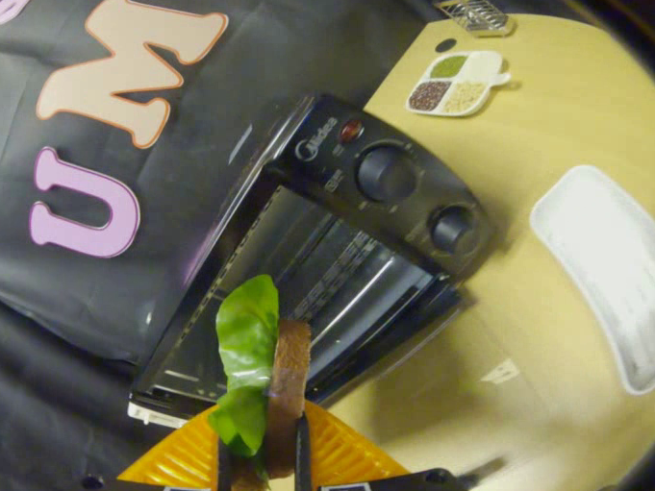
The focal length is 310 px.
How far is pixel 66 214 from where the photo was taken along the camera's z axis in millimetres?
555

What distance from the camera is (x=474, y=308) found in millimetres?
250

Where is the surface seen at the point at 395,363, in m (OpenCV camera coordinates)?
(0.070, 0.126, 0.278)

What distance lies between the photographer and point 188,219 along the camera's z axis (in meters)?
0.664

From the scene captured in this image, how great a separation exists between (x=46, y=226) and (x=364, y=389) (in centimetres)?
80.3

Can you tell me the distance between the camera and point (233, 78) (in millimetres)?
518

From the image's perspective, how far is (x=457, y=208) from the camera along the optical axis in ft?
0.655

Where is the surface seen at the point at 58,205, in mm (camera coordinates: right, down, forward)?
(-614, -134, 535)

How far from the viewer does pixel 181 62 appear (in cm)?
46.6

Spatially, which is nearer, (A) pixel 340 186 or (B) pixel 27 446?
(A) pixel 340 186

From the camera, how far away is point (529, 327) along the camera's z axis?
7.90 inches

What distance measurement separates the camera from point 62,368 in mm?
608

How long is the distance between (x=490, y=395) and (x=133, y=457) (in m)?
0.931

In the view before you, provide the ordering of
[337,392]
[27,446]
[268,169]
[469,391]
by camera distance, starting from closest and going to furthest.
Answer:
[268,169]
[469,391]
[337,392]
[27,446]

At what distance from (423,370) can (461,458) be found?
101mm

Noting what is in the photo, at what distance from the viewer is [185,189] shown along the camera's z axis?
62.3 centimetres

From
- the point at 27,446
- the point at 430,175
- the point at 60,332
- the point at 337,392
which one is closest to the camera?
the point at 430,175

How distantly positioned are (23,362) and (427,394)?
103.2 centimetres

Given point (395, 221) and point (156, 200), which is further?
point (156, 200)

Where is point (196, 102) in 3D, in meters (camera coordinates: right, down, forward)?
(-0.237, -0.334, 0.525)

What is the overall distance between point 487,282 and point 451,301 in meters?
0.043

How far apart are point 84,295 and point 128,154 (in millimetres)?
490

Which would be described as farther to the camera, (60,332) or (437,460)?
(60,332)
